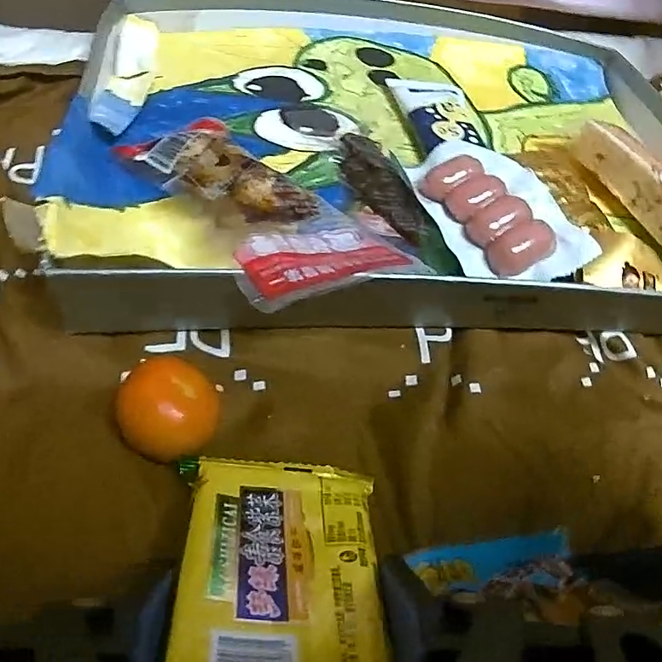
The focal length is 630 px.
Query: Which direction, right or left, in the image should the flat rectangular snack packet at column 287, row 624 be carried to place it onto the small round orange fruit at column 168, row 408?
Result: left
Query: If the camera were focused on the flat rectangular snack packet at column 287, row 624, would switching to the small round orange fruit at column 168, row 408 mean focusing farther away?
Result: yes
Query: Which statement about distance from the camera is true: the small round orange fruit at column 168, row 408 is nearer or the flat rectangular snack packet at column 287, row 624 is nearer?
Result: the flat rectangular snack packet is nearer
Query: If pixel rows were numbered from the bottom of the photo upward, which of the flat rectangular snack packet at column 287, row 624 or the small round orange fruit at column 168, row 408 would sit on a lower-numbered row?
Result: the flat rectangular snack packet
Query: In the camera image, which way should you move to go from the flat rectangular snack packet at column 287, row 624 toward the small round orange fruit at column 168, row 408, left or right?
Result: left
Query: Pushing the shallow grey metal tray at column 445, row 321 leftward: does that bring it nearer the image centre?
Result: yes
